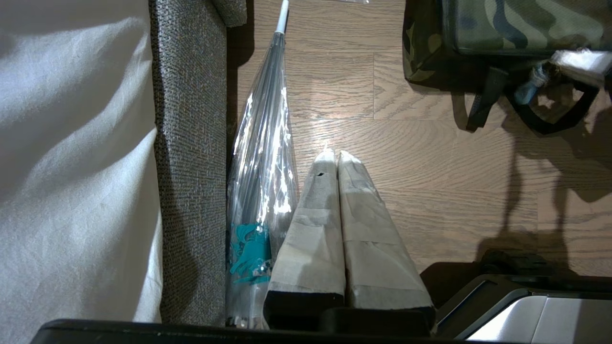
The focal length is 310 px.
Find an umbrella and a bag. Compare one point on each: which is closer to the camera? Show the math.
Umbrella: at (262, 183), depth ≈ 52.9 cm
Bag: at (476, 42), depth ≈ 41.6 cm
Depths: 41.6 < 52.9
Closer: bag
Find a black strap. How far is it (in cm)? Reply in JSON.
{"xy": [485, 99], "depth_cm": 48.7}
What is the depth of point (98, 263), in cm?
18.2
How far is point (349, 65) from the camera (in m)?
0.597
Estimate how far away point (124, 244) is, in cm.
20.8
